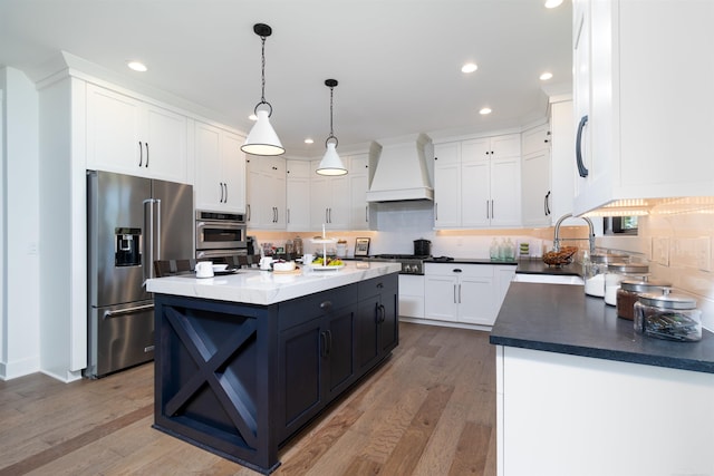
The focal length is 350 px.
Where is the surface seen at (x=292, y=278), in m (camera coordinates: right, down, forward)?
(-0.38, 0.24, 2.07)

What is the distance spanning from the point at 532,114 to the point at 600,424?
384cm

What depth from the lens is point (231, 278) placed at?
217 centimetres

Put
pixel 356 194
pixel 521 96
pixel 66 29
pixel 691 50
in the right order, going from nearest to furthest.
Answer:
pixel 691 50, pixel 66 29, pixel 521 96, pixel 356 194

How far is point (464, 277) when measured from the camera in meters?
4.33

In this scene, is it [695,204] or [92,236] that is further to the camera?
[92,236]

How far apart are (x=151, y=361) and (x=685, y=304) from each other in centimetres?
379

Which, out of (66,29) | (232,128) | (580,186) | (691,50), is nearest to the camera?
(691,50)

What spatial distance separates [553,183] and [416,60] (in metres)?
1.83

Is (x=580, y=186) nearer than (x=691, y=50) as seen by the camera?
No

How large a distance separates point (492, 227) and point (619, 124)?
377cm

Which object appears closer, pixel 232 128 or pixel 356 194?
pixel 232 128

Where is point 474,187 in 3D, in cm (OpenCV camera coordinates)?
(153, -65, 450)

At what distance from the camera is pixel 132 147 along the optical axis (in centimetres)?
316

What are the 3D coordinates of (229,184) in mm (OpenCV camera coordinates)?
(-1533, -643, 4164)

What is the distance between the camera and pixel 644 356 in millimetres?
810

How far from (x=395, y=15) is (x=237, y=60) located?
1.33 meters

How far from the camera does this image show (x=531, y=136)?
405 cm

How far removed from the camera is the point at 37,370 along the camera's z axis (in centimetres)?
306

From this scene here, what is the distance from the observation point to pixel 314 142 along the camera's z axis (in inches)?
202

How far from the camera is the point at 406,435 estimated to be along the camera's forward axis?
6.75 feet

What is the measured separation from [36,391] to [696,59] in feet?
13.3

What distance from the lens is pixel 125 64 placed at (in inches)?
112
